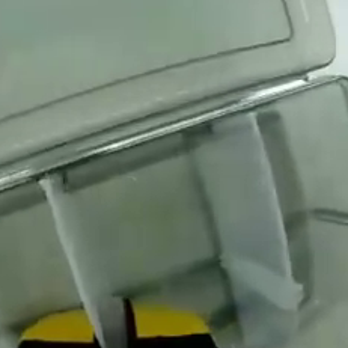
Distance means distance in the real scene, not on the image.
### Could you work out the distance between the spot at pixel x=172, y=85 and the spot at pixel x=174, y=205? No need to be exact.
I get 5 cm.

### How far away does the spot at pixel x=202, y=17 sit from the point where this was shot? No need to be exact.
Close to 9 cm.

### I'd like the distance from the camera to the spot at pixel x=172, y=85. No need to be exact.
About 10 cm from the camera.

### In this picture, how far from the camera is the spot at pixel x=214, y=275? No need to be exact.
Maybe 14 cm.

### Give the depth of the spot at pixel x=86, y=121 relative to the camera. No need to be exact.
About 9 cm.

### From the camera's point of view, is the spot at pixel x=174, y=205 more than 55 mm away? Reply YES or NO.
YES

